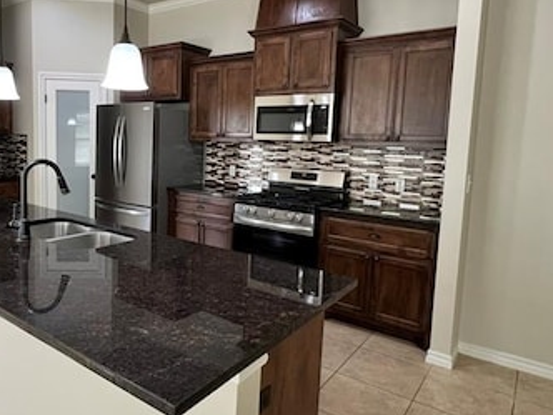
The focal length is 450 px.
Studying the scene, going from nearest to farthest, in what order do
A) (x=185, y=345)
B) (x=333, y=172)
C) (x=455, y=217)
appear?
(x=185, y=345)
(x=455, y=217)
(x=333, y=172)

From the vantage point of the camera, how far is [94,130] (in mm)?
4541

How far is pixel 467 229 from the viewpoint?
310cm

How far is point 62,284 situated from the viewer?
1382 millimetres

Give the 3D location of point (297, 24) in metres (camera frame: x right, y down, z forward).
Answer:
(0.13, -1.45, 3.56)

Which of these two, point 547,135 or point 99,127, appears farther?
point 99,127

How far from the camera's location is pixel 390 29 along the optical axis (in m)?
3.70

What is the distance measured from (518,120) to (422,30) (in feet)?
3.05

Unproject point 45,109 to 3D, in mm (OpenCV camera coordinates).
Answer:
(-2437, -1035, 4323)

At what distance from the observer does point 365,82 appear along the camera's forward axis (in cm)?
350

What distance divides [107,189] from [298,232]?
2135 mm

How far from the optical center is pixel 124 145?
4.18 meters

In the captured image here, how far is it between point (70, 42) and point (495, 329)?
4.43m

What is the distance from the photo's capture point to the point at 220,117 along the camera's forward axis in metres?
4.20

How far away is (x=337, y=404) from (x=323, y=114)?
6.67 ft

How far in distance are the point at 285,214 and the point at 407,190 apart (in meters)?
0.96

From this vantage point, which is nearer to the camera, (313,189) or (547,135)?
(547,135)

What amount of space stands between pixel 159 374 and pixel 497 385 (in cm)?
258

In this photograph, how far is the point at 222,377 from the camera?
96 cm

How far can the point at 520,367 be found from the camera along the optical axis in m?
3.15

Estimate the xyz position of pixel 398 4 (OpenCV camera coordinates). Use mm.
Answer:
(907, -1590, 3651)

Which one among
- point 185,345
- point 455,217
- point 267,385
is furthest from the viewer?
point 455,217

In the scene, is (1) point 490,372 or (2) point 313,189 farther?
(2) point 313,189
